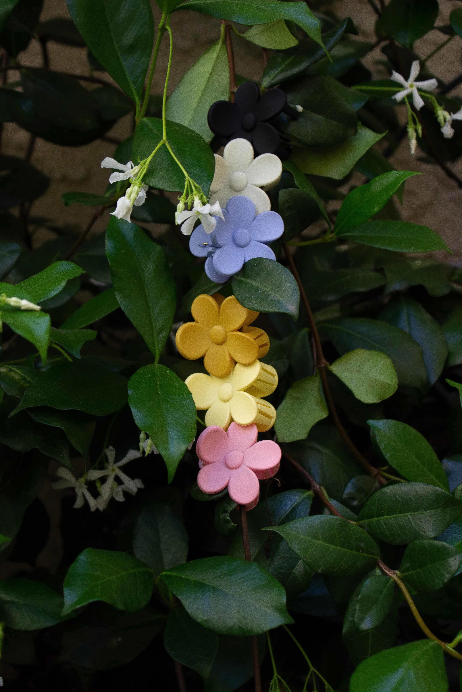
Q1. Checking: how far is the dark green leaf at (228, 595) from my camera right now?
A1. 30.3 cm

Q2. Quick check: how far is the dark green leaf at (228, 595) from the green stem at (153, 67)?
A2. 26.8 cm

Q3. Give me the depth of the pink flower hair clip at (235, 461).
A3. 32.8 cm

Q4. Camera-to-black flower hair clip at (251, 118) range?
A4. 35.3 cm

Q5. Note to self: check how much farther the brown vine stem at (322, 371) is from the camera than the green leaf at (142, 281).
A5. 5.5 cm

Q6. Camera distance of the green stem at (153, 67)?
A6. 36.1 cm

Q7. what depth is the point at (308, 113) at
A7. 37.4 cm

